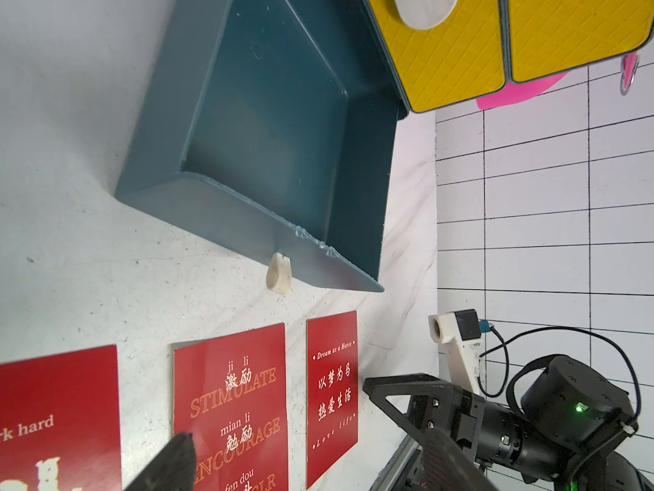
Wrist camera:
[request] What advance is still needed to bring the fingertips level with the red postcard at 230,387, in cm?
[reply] 8.7
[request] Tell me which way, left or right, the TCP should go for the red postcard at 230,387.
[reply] left
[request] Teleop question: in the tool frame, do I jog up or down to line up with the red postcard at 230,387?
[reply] down
